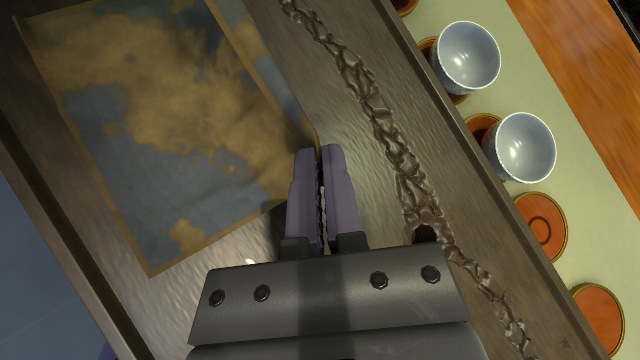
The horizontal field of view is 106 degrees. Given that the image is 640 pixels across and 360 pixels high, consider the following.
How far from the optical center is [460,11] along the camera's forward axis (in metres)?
0.269

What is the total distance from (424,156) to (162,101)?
200 millimetres

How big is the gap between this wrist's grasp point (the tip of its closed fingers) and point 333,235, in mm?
54

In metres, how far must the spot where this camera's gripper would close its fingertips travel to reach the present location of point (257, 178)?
0.048

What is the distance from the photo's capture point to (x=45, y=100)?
158 millimetres

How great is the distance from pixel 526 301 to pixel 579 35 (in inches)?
12.95

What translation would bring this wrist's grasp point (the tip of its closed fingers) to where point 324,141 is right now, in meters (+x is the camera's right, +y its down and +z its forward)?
(0.003, -0.018, 0.059)

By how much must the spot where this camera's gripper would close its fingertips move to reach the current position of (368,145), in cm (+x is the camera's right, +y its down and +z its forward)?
(3.9, -1.6, 6.5)

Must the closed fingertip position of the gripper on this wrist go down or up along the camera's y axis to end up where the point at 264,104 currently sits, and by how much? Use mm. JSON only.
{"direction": "up", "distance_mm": 34}

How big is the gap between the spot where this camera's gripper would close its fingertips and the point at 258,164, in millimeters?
49

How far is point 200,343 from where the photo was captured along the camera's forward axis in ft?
0.197

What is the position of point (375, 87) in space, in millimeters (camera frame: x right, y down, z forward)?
(46, -76, 200)

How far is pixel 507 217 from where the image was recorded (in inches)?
8.09

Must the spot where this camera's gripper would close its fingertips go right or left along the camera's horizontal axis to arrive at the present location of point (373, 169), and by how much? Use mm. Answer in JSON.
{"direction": "right", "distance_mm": 42}

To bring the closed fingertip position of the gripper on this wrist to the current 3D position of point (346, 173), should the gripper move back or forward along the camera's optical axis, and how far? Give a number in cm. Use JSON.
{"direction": "back", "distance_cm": 2.4}

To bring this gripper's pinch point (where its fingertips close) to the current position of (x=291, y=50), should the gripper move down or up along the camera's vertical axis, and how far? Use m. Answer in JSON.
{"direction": "up", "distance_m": 0.090}

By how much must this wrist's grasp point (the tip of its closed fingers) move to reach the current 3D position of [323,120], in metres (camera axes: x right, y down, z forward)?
(0.003, -0.035, 0.060)

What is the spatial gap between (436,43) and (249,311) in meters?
0.249

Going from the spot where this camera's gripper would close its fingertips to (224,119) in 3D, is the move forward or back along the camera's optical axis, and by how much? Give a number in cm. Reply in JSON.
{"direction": "forward", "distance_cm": 3.4}

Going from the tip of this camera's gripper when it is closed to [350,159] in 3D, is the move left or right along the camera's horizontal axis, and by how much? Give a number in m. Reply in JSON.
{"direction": "right", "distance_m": 0.024}
